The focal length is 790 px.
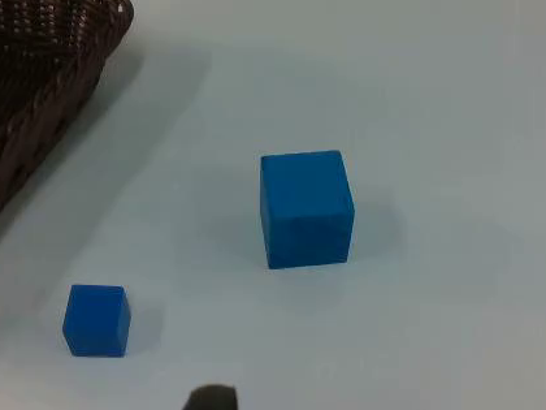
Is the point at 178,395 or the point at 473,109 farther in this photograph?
the point at 473,109

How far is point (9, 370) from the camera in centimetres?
43.7

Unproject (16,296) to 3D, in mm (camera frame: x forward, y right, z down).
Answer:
(471, -152, 54)

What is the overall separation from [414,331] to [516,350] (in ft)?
0.188

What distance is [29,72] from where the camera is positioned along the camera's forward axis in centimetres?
59.3

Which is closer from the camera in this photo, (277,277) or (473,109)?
(277,277)

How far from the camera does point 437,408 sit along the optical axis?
422 mm

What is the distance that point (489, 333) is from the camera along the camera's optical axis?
45.3 cm

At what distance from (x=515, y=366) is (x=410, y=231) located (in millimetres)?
108

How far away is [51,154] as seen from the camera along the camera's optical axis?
0.549 metres

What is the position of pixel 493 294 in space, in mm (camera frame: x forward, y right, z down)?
(471, 131, 53)

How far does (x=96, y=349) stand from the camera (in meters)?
0.435

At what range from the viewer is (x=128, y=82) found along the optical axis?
602 millimetres

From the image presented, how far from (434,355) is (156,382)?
0.155 m

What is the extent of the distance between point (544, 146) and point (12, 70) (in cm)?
38.8

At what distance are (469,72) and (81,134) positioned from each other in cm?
29.5

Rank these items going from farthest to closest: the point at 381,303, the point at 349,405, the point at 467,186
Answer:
the point at 467,186
the point at 381,303
the point at 349,405

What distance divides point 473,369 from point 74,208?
267 millimetres

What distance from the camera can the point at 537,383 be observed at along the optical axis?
0.432m

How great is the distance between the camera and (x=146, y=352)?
17.50 inches

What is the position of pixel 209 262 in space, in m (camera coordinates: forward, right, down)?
(0.487, -0.039, 0.035)

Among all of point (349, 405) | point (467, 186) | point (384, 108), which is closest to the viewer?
point (349, 405)

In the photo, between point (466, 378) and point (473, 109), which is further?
point (473, 109)
